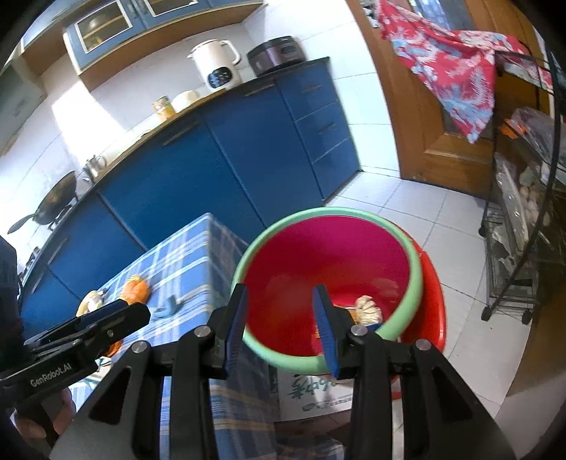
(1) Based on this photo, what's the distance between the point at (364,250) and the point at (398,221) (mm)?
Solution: 728mm
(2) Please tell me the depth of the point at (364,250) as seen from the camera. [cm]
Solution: 34.1cm
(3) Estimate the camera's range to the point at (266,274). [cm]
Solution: 34.9cm
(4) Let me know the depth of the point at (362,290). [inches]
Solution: 16.4in
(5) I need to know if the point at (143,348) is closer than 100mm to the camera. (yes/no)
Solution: yes
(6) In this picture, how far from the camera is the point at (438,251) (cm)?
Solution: 71.6cm
